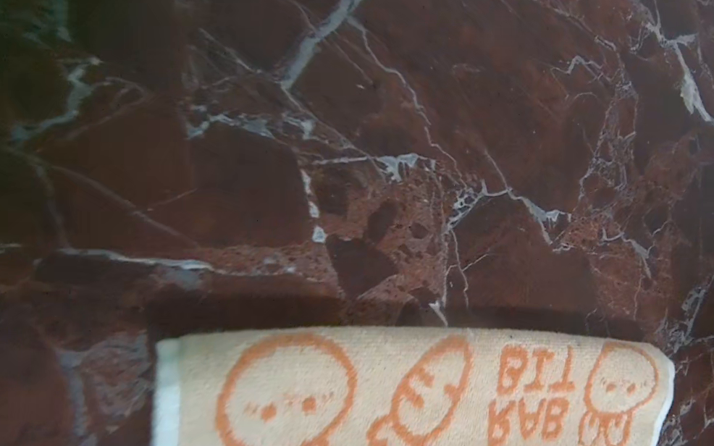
Am I right that the surface at (642, 123) is closer to the camera than the surface at (510, 300), or not?
(1) Yes (2) No
2
Distance of the surface at (40, 174) relative to the surface at (111, 171)? Report lengths in mm.
18 millimetres
From the camera, how far is the surface at (51, 413)?
(1) 326 millimetres (2) 174 millimetres
2
Tell me whether the surface at (40, 174) is closer to the camera than the surface at (295, 56).
(1) No (2) Yes
2
Can you estimate how far the surface at (101, 71) is from the surface at (295, 56)?
(1) 64 millimetres (2) 586 millimetres (3) 135 millimetres (4) 281 millimetres
1
Does the gap between the lens and the surface at (111, 171) exceed 330 millimetres?
(1) Yes (2) No
2
Estimate, in the real 3D scene, the distance from the surface at (642, 123) to the surface at (510, 300).
(1) 149 millimetres (2) 88 millimetres
1
